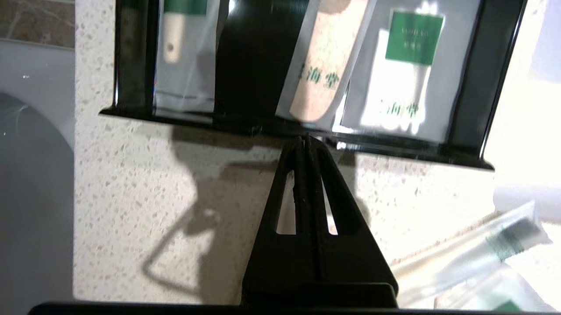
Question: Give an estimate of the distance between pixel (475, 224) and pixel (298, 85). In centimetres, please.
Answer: 16.3

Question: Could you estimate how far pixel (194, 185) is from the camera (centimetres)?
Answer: 21.4

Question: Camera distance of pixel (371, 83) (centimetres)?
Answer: 18.0

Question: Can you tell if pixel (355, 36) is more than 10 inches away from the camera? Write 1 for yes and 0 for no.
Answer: 0

